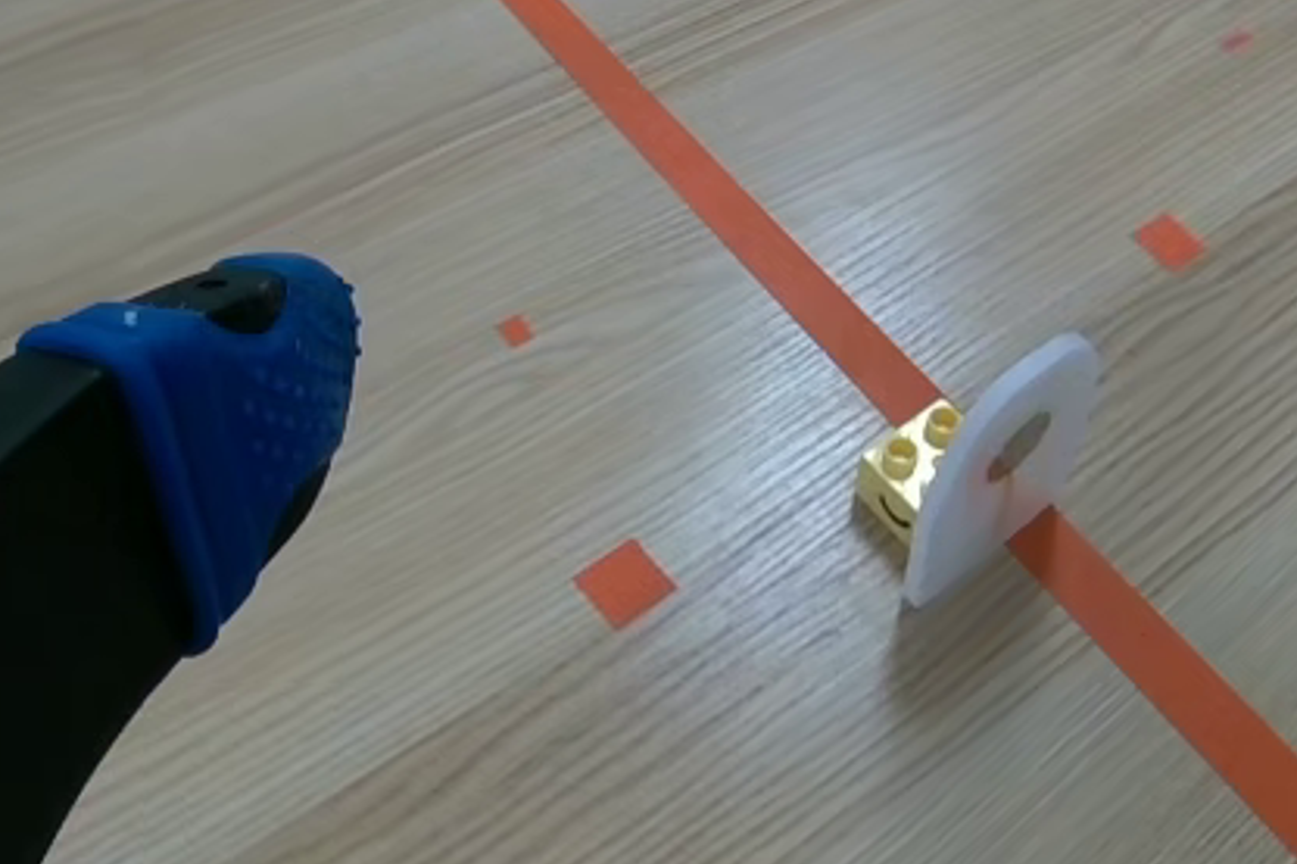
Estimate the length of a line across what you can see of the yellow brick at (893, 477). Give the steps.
Actual size: about 3.1 cm
Edge pixels: (876, 517), (923, 412)
Size in the image = sqrt((923 - 876)^2 + (517 - 412)^2) = 115 px
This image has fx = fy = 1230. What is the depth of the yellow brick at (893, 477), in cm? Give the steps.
Distance = focal length * actual size / size in the image = 1230 * 3.1 / 115 = 33.2 cm
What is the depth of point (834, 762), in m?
0.291
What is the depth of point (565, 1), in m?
0.461
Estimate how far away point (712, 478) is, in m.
0.338
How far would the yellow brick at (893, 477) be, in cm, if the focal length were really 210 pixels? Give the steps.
Distance = focal length * actual size / size in the image = 210 * 3.1 / 115 = 5.7 cm
